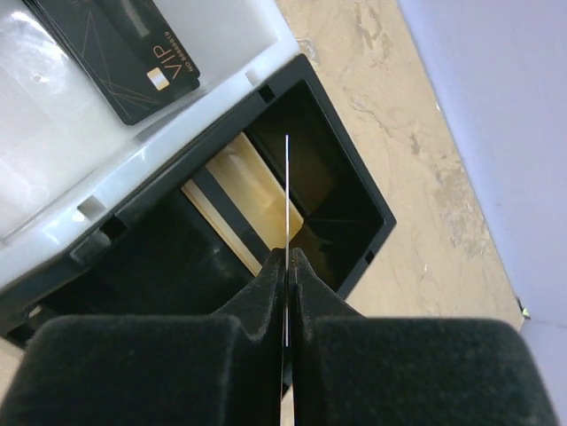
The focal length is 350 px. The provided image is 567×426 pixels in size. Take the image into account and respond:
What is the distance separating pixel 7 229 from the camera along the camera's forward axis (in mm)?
163

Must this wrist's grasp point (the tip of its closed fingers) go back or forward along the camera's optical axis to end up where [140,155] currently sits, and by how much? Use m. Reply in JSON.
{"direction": "back", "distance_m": 0.022}

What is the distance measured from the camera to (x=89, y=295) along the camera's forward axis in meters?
0.183

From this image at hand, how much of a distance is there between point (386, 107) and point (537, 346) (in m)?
0.498

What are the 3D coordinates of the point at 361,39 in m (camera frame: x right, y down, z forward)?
(0.067, -0.164, 0.319)

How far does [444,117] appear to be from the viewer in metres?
0.413

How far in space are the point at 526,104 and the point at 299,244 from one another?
1.008ft

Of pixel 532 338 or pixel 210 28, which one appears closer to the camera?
pixel 210 28

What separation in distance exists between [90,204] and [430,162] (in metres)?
0.361

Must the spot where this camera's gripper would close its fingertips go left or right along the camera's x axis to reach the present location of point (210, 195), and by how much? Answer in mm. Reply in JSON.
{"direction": "left", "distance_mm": 49}

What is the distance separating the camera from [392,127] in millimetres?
350

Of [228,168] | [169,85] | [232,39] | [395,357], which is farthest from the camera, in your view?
[228,168]

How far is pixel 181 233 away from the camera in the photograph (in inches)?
8.44

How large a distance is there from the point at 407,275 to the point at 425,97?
7.76 inches

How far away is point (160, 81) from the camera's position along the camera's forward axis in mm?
203

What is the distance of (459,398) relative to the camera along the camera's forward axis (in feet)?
0.097

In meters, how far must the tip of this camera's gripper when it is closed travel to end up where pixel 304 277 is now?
0.043

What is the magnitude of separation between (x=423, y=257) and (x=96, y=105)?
1.120 feet

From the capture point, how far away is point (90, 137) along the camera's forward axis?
0.184 m

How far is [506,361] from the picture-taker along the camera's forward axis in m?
0.031

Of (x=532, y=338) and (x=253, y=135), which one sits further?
(x=532, y=338)

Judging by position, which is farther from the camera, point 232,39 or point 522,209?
point 522,209

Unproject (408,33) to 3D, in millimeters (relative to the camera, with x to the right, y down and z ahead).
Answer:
(126, -194, 362)

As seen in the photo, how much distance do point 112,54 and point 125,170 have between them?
10.1 cm

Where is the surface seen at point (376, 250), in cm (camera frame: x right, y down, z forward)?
(5.4, 2.0, 21.4)

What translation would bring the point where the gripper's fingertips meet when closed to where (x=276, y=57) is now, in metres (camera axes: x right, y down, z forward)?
(-0.005, -0.092, 0.015)

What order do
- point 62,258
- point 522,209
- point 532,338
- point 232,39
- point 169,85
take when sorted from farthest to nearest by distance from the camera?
point 532,338 > point 522,209 > point 169,85 > point 232,39 > point 62,258
